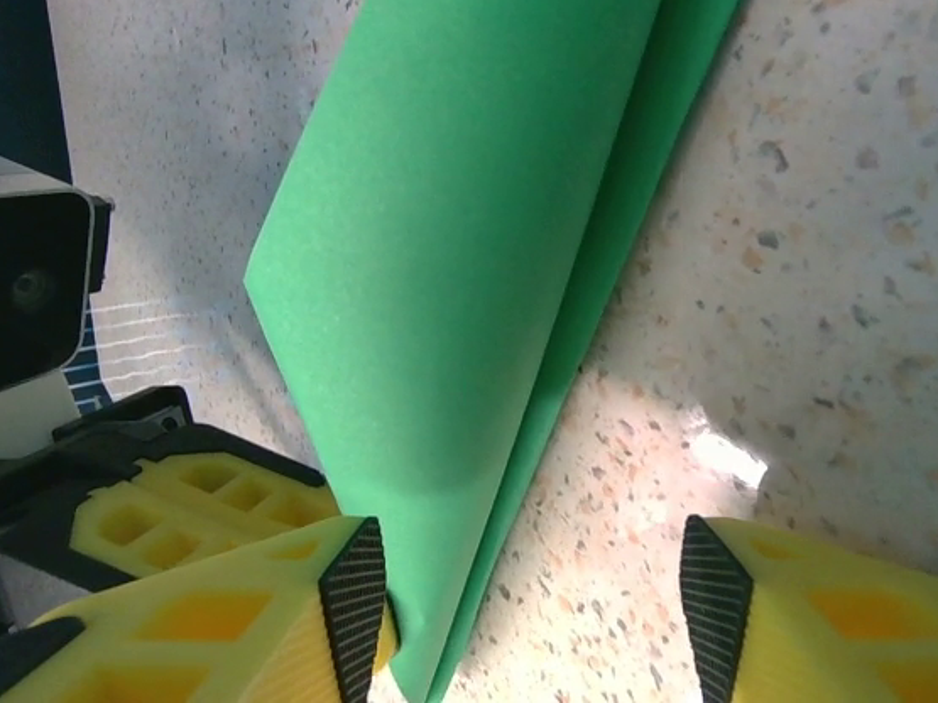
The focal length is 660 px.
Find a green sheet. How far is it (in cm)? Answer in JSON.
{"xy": [484, 149], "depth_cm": 8.6}
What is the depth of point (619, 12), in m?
0.08
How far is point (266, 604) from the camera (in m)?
0.07
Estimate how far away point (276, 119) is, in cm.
20.1
